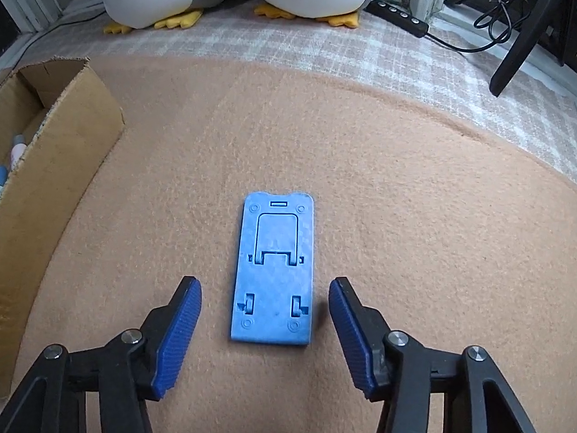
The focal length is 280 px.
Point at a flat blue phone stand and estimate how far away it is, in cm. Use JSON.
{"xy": [274, 272], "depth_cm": 13.1}
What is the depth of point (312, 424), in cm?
10.5
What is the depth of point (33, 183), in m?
0.123
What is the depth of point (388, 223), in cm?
14.1
